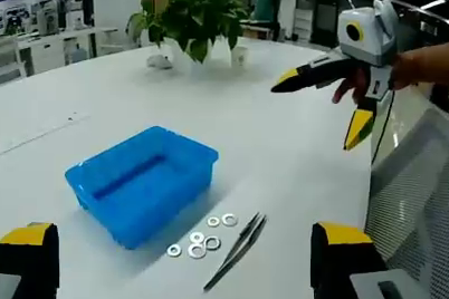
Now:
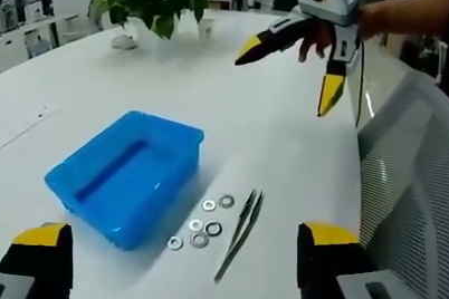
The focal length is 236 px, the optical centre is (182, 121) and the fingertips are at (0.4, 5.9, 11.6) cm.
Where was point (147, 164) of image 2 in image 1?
[163, 175]
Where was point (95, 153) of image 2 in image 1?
[116, 159]
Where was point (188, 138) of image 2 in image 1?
[203, 157]
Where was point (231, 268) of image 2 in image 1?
[223, 281]
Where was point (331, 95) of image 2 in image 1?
[358, 129]
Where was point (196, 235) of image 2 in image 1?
[195, 247]
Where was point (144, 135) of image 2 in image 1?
[164, 149]
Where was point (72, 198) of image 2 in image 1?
[89, 195]
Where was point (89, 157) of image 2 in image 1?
[110, 162]
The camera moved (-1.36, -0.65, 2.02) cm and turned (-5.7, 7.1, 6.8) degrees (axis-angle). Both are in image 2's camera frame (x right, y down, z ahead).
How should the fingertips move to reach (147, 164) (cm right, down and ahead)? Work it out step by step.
Match in image 1: (163, 175)
Lens distortion: small
With the camera's turn undone = (163, 175) rotated by (5.7, -7.1, -6.8) degrees = (139, 155)
Disparity in y = 155 - 164 = -9 px, too small to triangulate
Depth ≈ 31.5 cm
Right of the camera ≈ -4.7 cm
Down from the camera ≈ 5.9 cm
Offset = (right, down, depth) - fingertips = (-4.7, 5.9, 31.5) - (0.4, 5.9, 11.6) = (-5.1, 0.0, 19.9) cm
Between the fingers? no
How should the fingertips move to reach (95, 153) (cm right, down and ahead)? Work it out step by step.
Match in image 1: (116, 159)
Lens distortion: small
With the camera's turn undone = (116, 159) rotated by (5.7, -7.1, -6.8) degrees = (88, 146)
Disparity in x = 88 - 95 = -7 px, too small to triangulate
Depth ≈ 28.6 cm
Right of the camera ≈ -11.2 cm
Down from the camera ≈ 4.1 cm
Offset = (right, down, depth) - fingertips = (-11.2, 4.1, 28.6) - (0.4, 5.9, 11.6) = (-11.6, -1.8, 17.0) cm
Between the fingers? no
